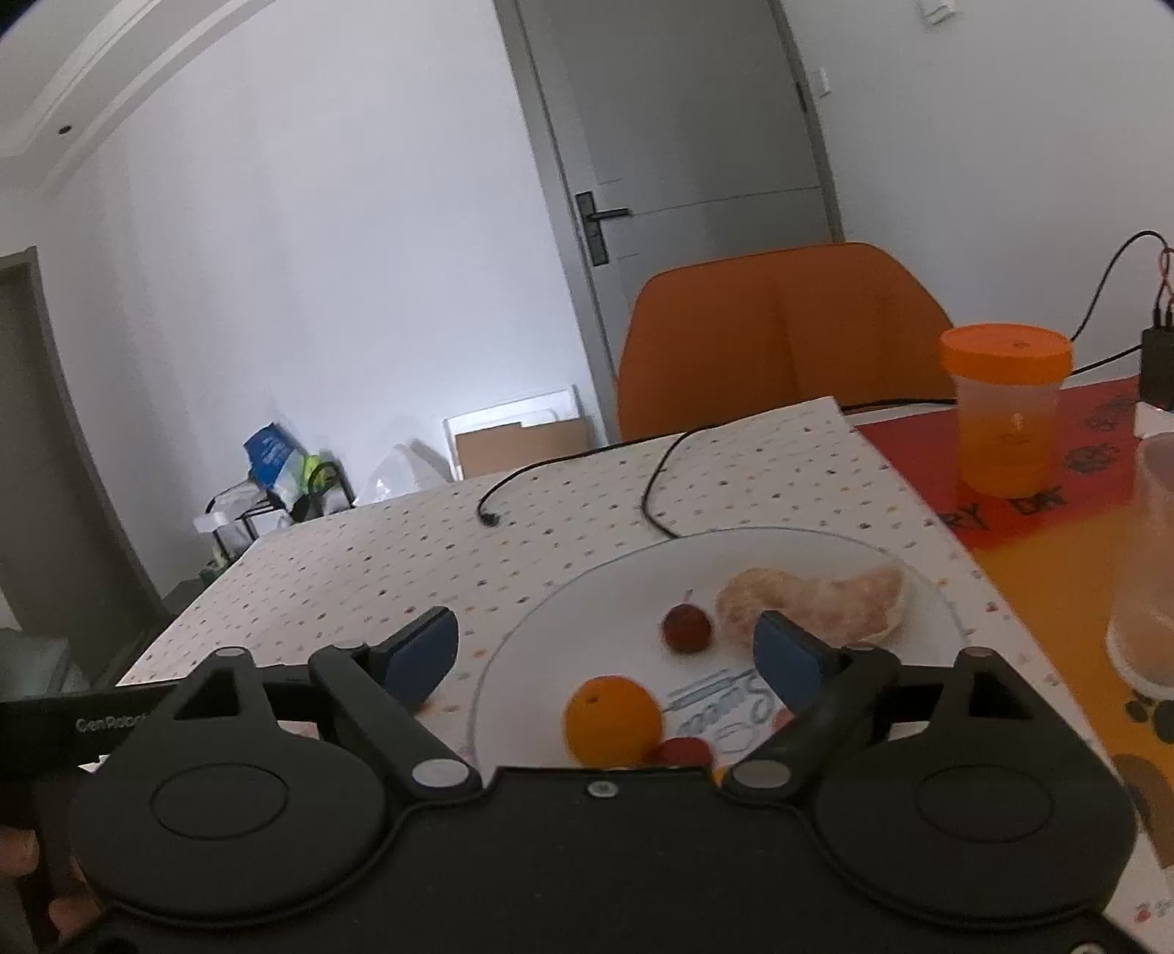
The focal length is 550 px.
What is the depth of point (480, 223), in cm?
155.0
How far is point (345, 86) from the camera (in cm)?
133.4
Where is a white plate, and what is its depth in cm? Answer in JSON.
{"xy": [558, 624], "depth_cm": 27.3}
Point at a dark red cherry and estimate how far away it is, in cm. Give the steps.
Position in the image: (687, 628)
Opposite edges: (660, 629), (713, 629)
Span in the image = 713 − 660 = 53 px
Real span ≈ 2.6 cm
Distance from the camera = focal length × real span / span in the image = 550 × 2.6 / 53 = 27.0 cm
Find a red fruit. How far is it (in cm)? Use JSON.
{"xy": [684, 751], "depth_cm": 19.4}
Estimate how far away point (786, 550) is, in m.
0.278
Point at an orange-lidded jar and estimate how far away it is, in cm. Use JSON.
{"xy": [1006, 408], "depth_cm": 28.5}
